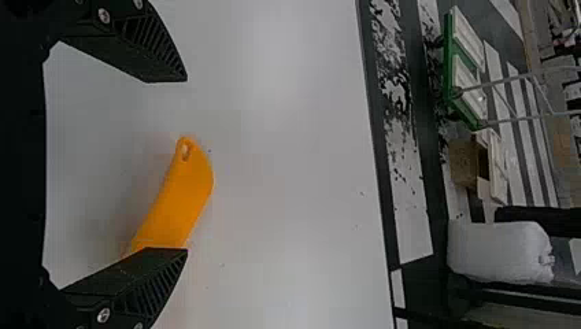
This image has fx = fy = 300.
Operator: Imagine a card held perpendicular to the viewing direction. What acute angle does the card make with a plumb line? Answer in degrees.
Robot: 49
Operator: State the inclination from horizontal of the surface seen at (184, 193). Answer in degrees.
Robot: 7
